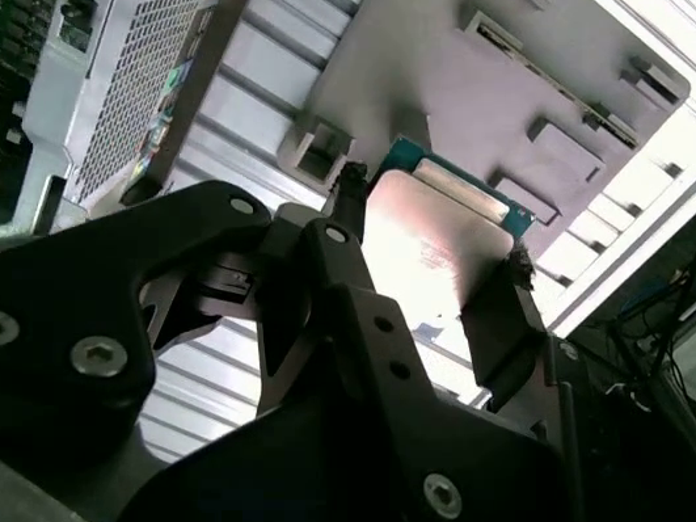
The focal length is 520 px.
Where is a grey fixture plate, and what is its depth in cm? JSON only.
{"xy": [405, 63], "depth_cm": 34.5}
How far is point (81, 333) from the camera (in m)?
0.065
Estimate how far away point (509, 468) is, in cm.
7.8
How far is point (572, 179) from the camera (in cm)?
38.6
